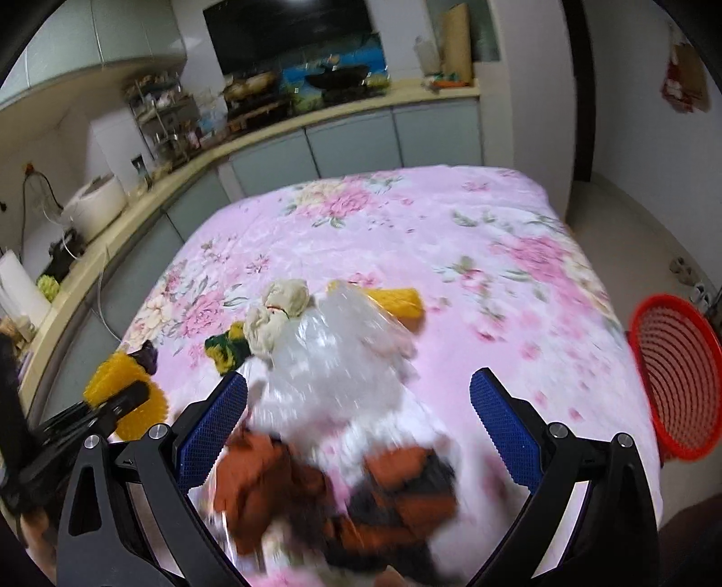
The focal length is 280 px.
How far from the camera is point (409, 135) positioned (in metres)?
1.000

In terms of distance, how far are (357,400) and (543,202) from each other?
38.6 centimetres

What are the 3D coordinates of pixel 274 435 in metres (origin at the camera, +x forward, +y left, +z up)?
(0.149, 0.051, -0.085)

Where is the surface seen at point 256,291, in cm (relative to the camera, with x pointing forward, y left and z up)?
(32.5, 12.5, 0.7)

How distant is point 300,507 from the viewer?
0.398ft

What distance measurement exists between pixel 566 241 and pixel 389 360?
26.5cm

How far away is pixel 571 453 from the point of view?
51 millimetres

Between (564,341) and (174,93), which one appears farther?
(174,93)

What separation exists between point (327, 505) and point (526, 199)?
0.433 m

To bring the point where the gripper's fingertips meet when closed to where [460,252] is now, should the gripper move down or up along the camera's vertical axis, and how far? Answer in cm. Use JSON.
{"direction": "up", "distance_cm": 8.5}

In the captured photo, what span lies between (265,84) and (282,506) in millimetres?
1436

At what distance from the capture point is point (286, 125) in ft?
3.127

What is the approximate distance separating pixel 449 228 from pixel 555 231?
139 millimetres

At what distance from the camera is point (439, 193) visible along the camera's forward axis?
384mm

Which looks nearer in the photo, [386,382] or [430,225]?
[386,382]

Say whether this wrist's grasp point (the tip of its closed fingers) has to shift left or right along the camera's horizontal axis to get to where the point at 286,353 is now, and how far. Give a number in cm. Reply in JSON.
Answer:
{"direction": "left", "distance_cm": 4.8}

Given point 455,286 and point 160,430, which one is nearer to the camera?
point 160,430

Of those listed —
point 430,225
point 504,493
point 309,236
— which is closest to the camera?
point 504,493

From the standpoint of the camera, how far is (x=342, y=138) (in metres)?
1.006

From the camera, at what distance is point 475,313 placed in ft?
0.753

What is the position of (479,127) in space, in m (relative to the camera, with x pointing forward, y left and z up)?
(0.954, -0.521, 0.730)

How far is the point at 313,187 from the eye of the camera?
0.488 metres

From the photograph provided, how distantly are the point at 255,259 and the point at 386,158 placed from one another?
916mm

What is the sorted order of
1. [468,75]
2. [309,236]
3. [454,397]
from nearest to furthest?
[454,397] < [309,236] < [468,75]

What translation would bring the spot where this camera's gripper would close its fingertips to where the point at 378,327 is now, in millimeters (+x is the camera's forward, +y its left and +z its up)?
(47, -12, 17)

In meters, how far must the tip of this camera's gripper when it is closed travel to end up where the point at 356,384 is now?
0.038

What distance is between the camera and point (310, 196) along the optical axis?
0.464 metres
